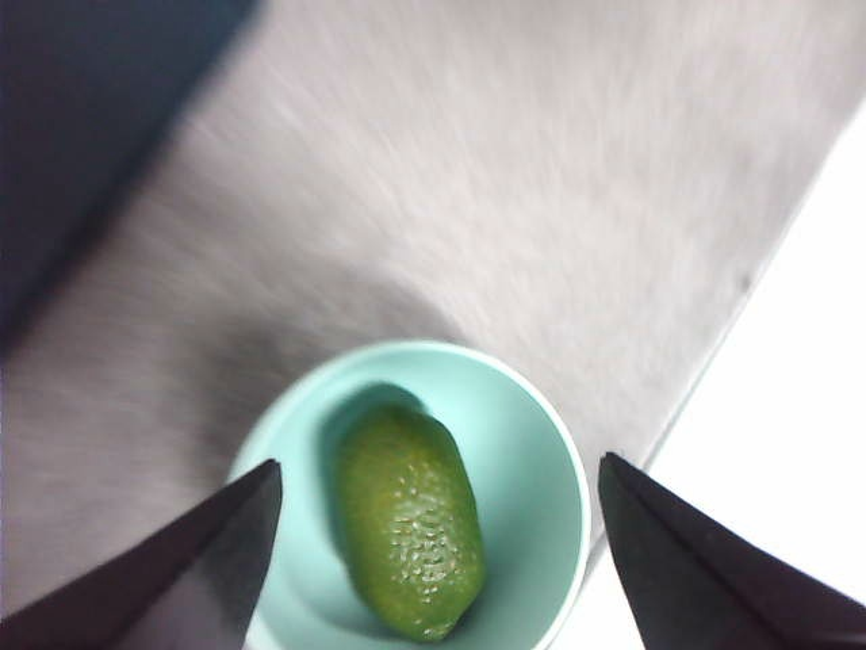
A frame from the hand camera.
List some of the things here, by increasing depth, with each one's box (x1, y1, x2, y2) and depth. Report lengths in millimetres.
green avocado: [336, 405, 486, 642], 205 mm
light green bowl: [231, 341, 590, 650], 232 mm

